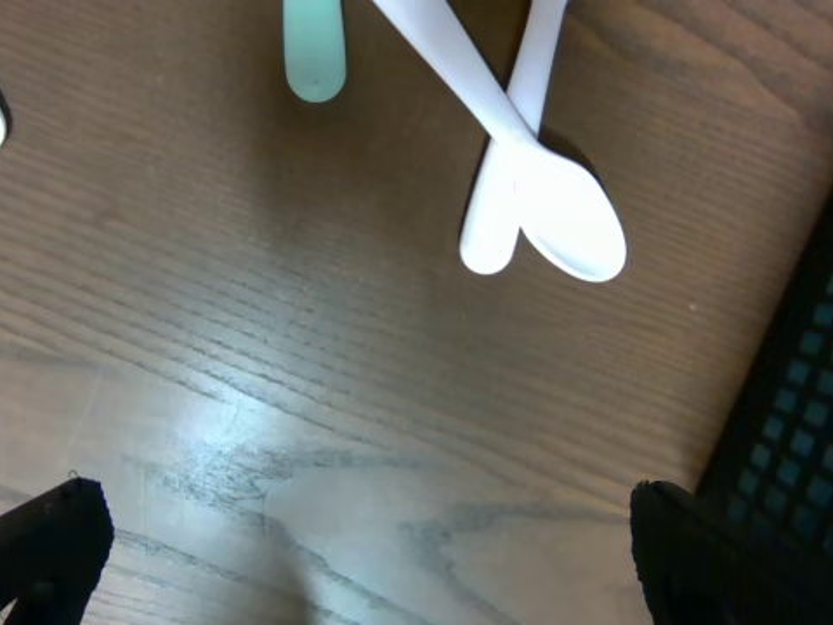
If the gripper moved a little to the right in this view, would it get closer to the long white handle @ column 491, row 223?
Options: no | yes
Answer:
yes
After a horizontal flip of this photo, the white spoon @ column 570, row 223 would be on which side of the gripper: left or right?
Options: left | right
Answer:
left
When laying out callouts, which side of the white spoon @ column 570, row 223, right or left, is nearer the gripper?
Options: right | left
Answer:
left
